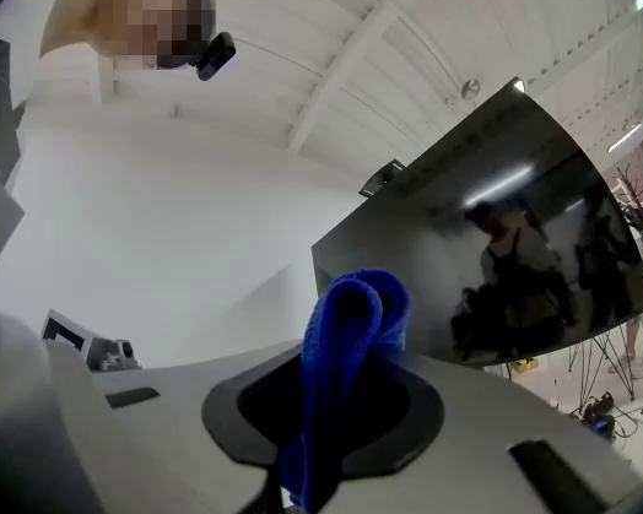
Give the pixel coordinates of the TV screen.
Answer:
(511, 244)

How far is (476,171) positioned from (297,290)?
1113 mm

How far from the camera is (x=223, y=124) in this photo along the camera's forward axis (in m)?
1.345

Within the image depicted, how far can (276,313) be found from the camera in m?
1.087

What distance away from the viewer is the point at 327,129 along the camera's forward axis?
160.8 centimetres

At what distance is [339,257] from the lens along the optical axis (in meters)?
0.967

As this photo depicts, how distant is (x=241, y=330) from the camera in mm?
946

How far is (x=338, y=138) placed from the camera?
171.6 cm

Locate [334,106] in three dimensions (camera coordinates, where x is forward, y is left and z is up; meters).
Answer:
(1.376, -0.108, 1.377)

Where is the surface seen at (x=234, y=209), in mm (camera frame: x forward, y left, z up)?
(1165, 587, 315)

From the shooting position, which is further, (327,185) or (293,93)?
(327,185)

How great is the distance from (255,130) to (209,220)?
1102mm

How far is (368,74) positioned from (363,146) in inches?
31.52

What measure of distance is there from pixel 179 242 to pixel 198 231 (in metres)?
0.126

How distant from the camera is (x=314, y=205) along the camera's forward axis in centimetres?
157.2

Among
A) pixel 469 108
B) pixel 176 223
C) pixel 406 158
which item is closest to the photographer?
pixel 176 223

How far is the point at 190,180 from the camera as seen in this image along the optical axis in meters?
1.046

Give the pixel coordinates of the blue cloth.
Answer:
[341,367]

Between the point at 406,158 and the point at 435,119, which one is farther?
the point at 406,158
